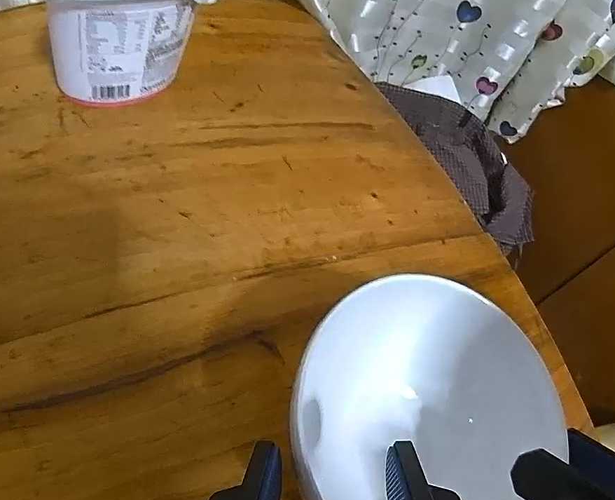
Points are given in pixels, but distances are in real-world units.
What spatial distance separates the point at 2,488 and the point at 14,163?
0.174 m

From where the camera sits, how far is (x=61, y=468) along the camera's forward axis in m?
0.129

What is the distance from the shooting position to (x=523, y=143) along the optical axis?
2.764 ft

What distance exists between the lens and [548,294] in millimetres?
870

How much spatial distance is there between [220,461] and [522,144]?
916 millimetres

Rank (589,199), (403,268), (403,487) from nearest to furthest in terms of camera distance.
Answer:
(403,487) → (403,268) → (589,199)

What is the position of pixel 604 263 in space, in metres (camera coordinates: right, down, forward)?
(0.606, -0.005, 0.737)

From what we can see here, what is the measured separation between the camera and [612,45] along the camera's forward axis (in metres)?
0.581

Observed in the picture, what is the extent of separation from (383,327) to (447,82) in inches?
30.05

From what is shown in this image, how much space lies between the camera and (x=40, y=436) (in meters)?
0.133

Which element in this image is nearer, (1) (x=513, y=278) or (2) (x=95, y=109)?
(2) (x=95, y=109)

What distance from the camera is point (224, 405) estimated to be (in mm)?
165

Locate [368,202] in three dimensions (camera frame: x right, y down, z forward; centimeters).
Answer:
(3.7, -3.0, 26.6)

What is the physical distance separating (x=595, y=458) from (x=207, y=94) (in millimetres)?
309

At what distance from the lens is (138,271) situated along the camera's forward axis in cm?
19.0

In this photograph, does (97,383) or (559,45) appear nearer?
(97,383)

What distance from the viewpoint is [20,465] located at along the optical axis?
0.123m

